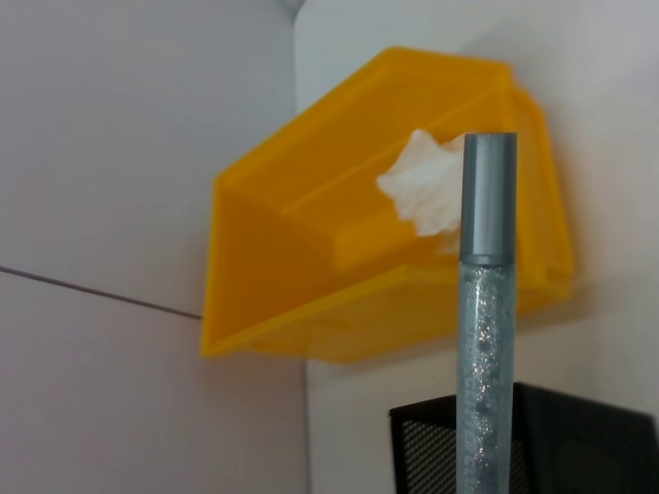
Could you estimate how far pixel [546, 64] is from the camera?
~42.1 cm
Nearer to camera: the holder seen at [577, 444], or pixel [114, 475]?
the holder seen at [577, 444]
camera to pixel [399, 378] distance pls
~43.9 cm
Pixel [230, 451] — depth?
~44.6 cm
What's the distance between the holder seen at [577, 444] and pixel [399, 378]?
~19.4 cm
